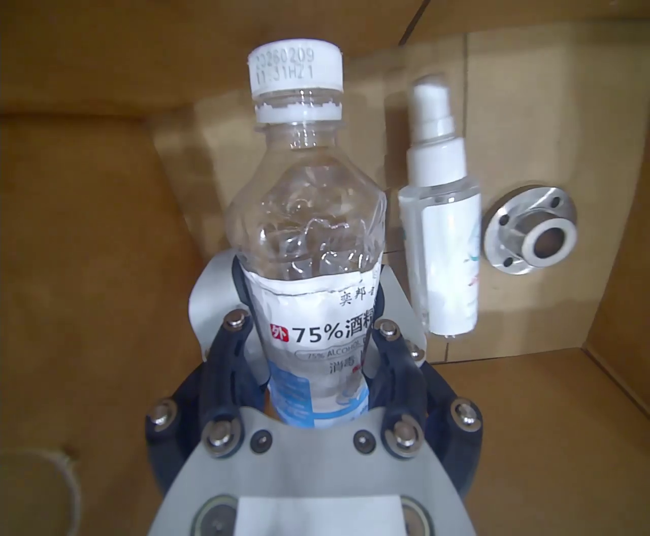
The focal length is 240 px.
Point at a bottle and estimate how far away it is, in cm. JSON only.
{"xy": [305, 226], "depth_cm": 7.6}
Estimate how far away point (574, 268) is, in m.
0.15
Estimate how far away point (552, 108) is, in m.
0.11
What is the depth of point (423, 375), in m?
0.08
